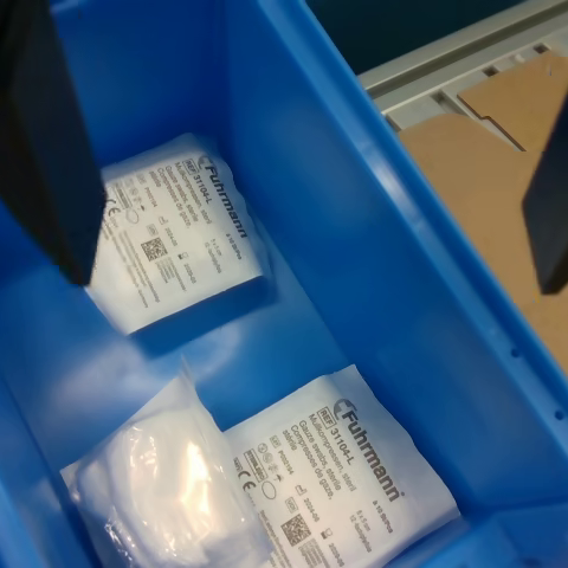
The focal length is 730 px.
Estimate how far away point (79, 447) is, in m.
0.291
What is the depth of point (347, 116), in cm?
22.7
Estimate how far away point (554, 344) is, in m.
0.348
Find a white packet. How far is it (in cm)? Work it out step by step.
Position in the image: (342, 490)
Endpoints: (262, 523), (409, 437)
Size in the image = √((409 − 262)² + (523 − 437)²) = 170 px
Real size ≈ 6.7 cm
Distance = focal length × real size / size in the image = 730 × 6.7 / 170 = 28.8 cm
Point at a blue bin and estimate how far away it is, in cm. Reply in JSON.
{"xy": [379, 286], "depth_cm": 25.6}
